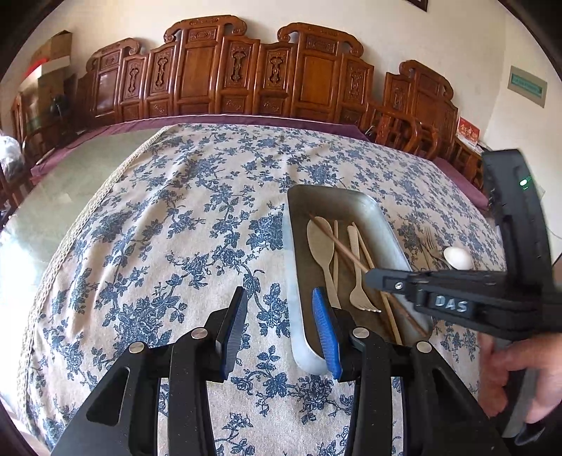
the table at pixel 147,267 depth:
212 mm
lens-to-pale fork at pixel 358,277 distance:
229 mm
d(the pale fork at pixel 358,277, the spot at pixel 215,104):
1252 mm
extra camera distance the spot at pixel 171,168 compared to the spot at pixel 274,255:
114 mm
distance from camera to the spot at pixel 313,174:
403 mm
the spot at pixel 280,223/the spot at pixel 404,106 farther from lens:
The spot at pixel 404,106
